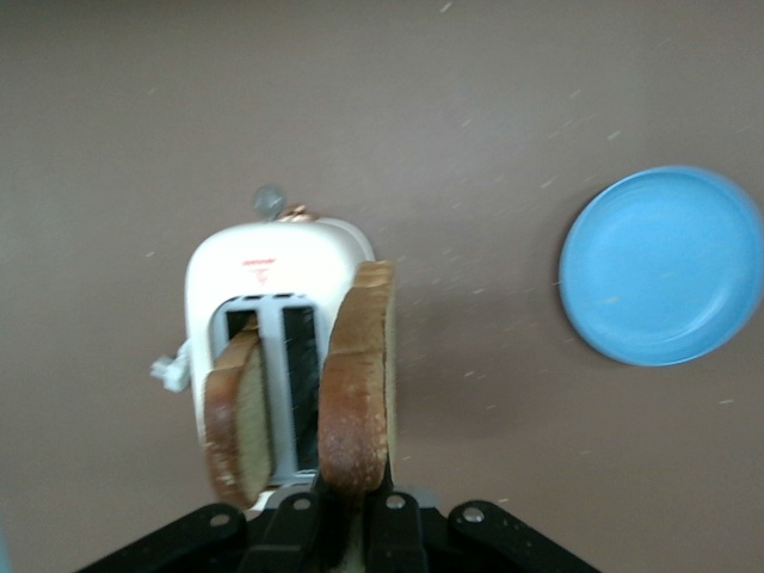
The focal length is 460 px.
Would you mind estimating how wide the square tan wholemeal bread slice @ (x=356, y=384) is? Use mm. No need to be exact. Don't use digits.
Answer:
Nineteen millimetres.
